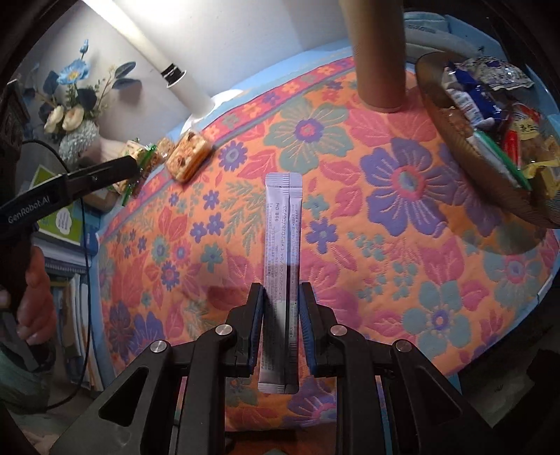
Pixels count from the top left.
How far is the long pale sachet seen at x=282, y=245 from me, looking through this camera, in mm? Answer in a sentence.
Seen from the camera, the long pale sachet seen at x=282, y=245 lies at a depth of 122 millimetres.
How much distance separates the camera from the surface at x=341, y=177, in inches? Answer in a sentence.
The camera sees the surface at x=341, y=177 at a depth of 9.0 inches.
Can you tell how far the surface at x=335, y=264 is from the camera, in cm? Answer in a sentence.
In camera coordinates, the surface at x=335, y=264 has a depth of 20.3 centimetres.
